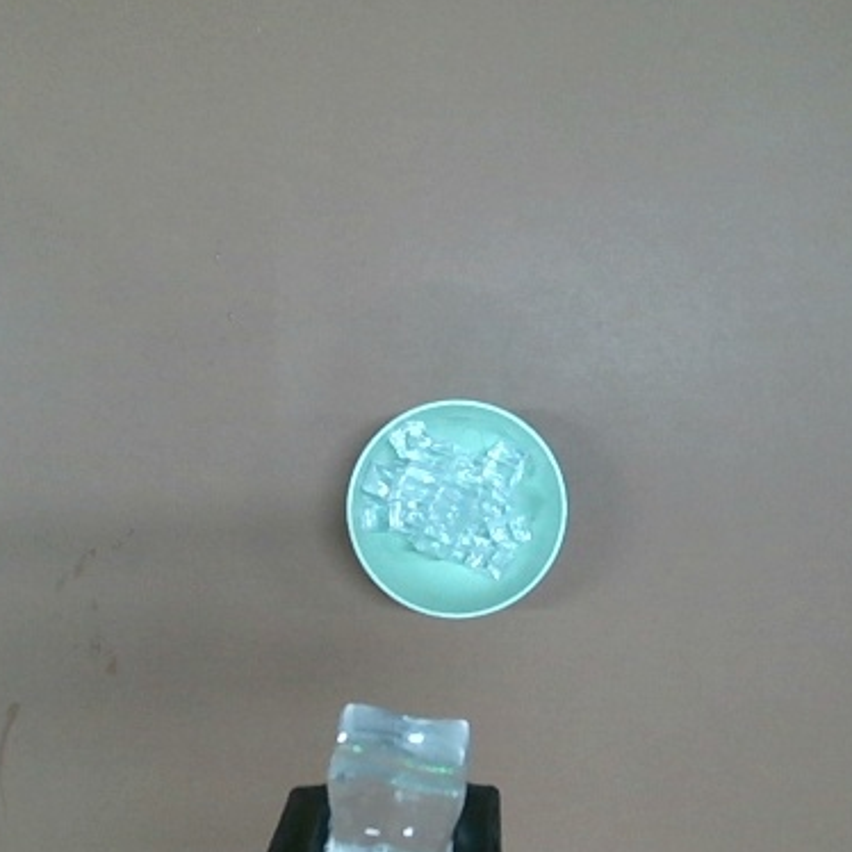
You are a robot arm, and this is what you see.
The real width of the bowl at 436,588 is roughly 13.7 cm.
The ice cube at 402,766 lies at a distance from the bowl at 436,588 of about 42.3 cm.
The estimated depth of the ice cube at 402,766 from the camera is 14.7 cm.
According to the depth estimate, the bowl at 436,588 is 57.0 cm from the camera.
